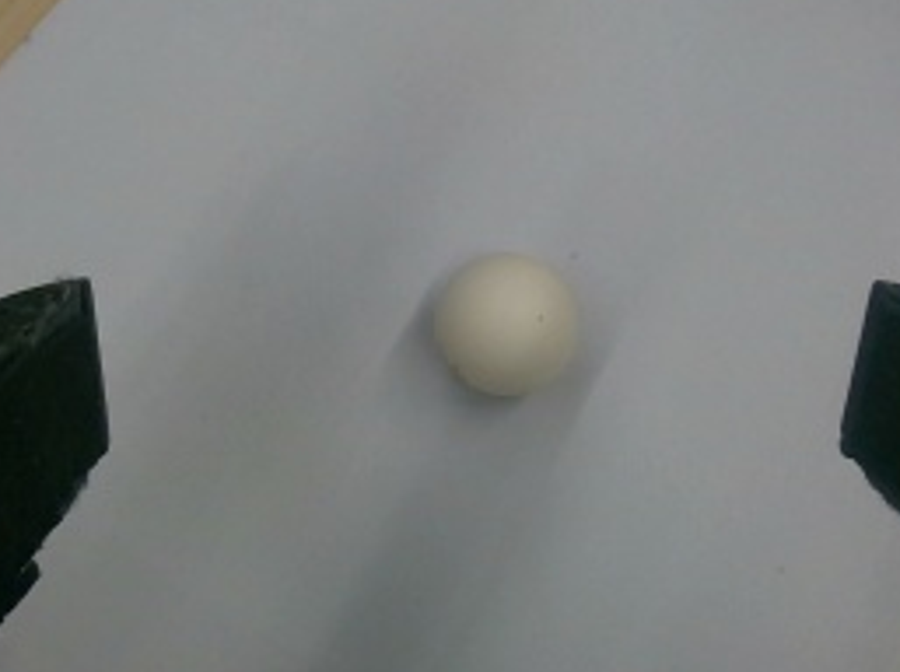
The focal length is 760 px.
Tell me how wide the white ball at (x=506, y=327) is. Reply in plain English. Approximately 0.038 meters.
